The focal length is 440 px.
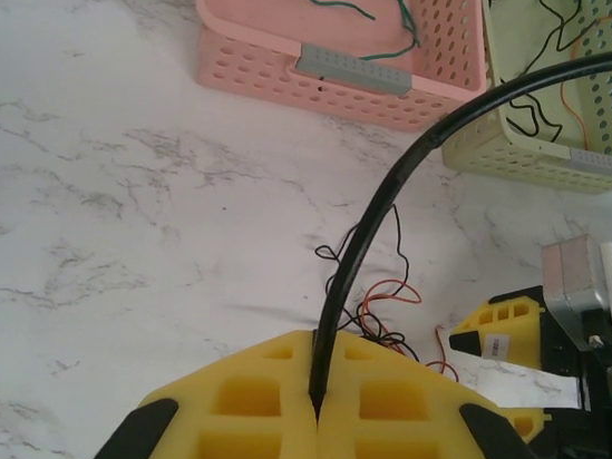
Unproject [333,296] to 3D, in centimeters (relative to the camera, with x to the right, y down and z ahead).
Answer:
(0.5, 1.1, 7.2)

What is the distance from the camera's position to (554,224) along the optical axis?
417mm

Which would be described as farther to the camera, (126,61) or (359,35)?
(359,35)

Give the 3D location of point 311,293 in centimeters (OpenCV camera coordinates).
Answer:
(0.4, 4.6, 31.6)

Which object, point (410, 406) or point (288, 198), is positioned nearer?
point (410, 406)

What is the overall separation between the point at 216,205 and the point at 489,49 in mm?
238

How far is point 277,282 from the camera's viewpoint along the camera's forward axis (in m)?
0.310

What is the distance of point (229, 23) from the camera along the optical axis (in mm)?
252

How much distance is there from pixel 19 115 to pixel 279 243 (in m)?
0.189

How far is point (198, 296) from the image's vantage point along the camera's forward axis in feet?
0.950

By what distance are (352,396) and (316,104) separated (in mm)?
299

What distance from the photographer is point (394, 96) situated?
322 mm

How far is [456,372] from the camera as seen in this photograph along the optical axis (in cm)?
34.1

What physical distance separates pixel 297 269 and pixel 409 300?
95 mm

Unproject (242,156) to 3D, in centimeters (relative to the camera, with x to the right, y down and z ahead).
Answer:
(-4.7, -5.5, 32.5)

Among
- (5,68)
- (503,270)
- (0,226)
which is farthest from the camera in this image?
(503,270)

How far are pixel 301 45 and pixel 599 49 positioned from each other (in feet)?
1.261

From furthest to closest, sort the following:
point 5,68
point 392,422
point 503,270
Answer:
1. point 503,270
2. point 5,68
3. point 392,422

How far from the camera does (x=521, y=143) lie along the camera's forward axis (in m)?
0.312

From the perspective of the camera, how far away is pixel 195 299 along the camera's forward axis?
0.289 metres

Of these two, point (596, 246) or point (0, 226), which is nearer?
point (596, 246)

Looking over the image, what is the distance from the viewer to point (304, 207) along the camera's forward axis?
33.2cm

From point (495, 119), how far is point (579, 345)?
18.0 centimetres
